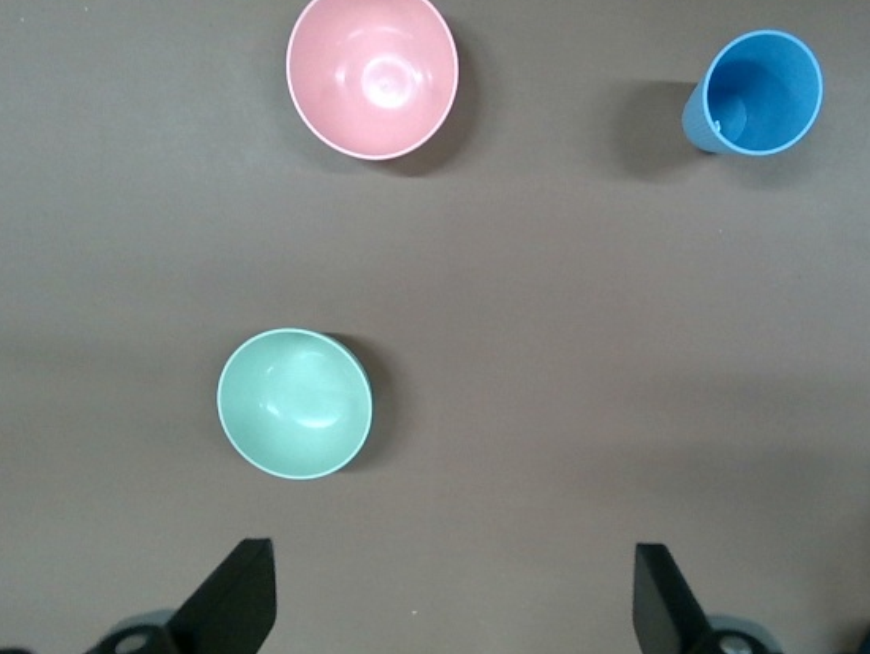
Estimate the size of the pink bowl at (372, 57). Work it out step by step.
Actual span ≈ 13.4 cm
Edges: (308, 4), (435, 130)
Span in pixels = √((435 - 308)² + (130 - 4)²) = 179 px
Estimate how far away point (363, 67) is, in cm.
51.3
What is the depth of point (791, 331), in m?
0.56
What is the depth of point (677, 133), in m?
0.53
